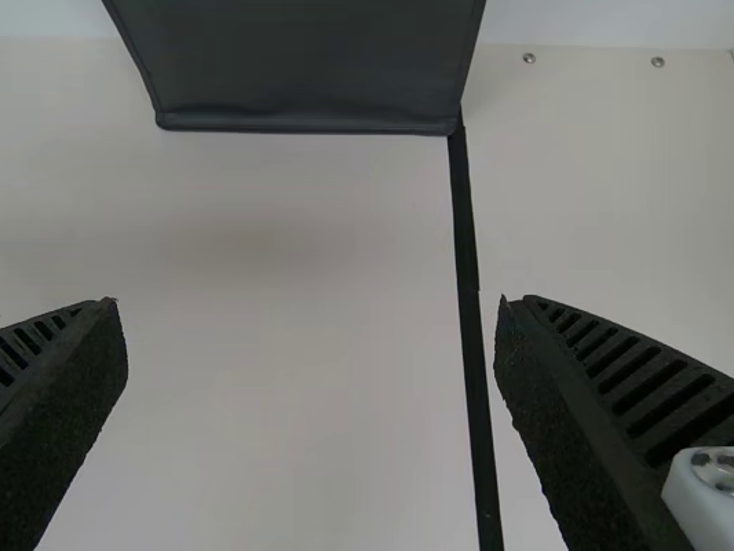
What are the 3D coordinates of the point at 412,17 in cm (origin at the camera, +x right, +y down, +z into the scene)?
(3.5, -20.2, 42.2)

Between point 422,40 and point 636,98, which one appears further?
point 636,98

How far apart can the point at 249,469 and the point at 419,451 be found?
0.425ft

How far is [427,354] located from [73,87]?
0.450m

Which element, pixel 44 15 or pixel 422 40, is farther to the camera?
pixel 44 15

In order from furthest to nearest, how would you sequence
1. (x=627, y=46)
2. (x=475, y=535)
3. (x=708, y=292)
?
1. (x=627, y=46)
2. (x=708, y=292)
3. (x=475, y=535)

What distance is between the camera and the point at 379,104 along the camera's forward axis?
1.664 ft

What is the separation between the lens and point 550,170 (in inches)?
20.66

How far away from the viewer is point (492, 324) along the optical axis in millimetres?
459

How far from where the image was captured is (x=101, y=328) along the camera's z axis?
10.0cm

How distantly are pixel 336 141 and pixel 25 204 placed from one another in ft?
0.980

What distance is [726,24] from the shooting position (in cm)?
56.2

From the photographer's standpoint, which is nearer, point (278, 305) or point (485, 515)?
point (485, 515)

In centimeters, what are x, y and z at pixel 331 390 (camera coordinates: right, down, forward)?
(-2.9, 9.2, 43.2)

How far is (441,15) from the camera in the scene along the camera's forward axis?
423 mm

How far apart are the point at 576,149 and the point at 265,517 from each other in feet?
1.428

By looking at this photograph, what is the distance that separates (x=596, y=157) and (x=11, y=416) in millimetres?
551

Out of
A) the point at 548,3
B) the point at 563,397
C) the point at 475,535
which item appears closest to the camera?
the point at 563,397

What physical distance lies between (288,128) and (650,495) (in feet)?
1.637

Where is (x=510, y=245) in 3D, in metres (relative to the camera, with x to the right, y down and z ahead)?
(0.128, -0.027, 0.490)

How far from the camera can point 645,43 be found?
586 mm

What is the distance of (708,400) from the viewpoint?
77mm

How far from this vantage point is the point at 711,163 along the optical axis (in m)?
0.534
